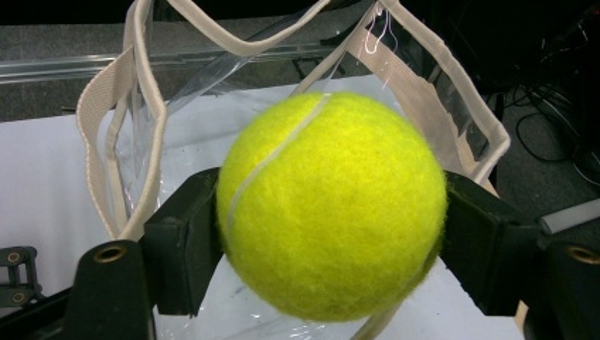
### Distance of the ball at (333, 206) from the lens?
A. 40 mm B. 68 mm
B.

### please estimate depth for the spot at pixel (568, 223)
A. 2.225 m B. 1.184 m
B.

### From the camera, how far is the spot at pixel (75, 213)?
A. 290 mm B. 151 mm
A.

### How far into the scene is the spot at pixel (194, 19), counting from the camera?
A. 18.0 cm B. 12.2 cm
A.

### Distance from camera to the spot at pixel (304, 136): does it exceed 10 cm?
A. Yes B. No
B.

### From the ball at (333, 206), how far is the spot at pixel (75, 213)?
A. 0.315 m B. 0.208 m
A.

